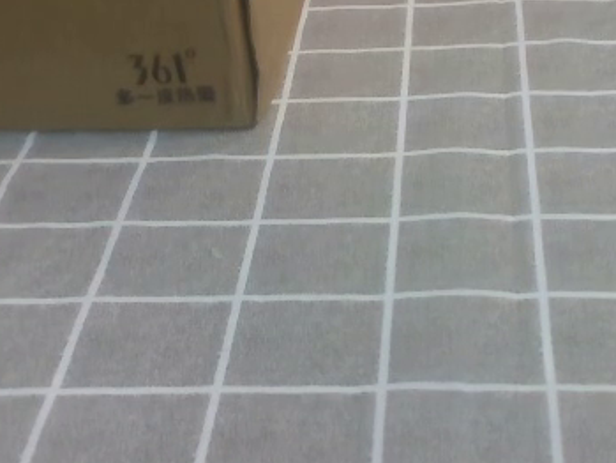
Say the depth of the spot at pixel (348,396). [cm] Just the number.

29.9

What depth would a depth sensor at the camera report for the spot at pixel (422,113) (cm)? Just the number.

40.8

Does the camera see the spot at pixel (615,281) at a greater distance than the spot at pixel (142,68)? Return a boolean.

False

